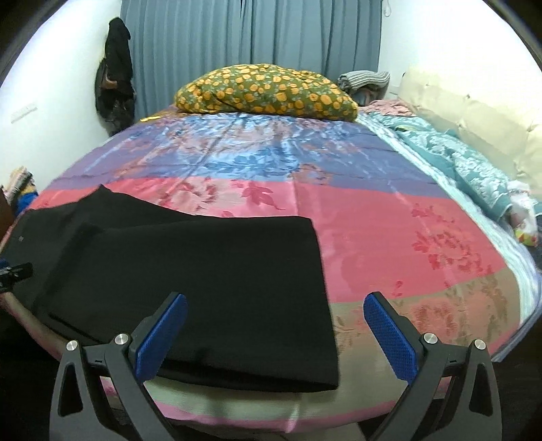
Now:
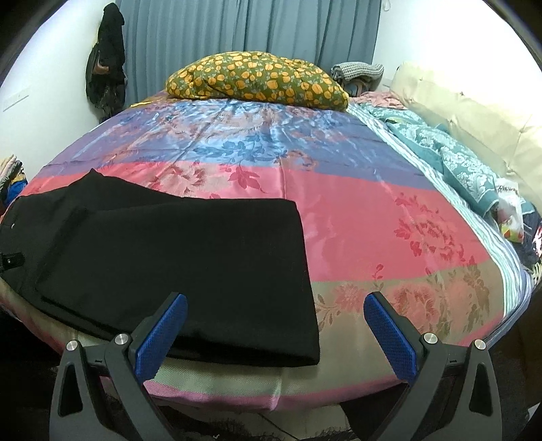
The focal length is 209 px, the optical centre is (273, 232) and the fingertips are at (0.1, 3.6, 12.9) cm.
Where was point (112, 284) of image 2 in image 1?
[122, 305]
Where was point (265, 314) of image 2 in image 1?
[282, 339]
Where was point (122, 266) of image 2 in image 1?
[132, 287]
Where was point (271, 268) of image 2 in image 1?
[288, 290]
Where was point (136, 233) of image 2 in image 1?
[146, 253]
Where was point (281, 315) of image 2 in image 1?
[299, 340]
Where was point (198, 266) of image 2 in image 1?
[212, 287]
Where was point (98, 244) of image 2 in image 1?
[107, 262]
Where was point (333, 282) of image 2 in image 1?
[352, 302]
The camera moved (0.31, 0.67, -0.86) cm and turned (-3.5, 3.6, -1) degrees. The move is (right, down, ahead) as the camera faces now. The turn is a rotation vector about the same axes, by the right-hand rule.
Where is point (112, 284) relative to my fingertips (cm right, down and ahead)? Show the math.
Same point in image 1: (122, 305)
Lens distortion: too large to triangulate
Depth ≈ 14.3 cm
Right of the camera ≈ -14.5 cm
Down from the camera ≈ 4.7 cm
Offset = (right, down, depth) - fingertips = (-14.5, 4.7, 14.3) - (0.1, 3.6, 12.9) = (-14.6, 1.1, 1.4) cm
Between the fingers? no
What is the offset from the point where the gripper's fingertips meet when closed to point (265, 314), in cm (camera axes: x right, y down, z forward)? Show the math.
Same point in image 1: (282, 339)
Lens distortion: small
Corrected for the turn = (282, 339) rotated by (3.5, -3.6, 1) degrees = (267, 323)
Disparity in y = 323 - 314 = 9 px, too small to triangulate
Depth ≈ 15.2 cm
Right of the camera ≈ -0.6 cm
Down from the camera ≈ 6.3 cm
Offset = (right, down, depth) - fingertips = (-0.6, 6.3, 15.2) - (0.1, 3.6, 12.9) = (-0.7, 2.7, 2.3) cm
Between the fingers? no
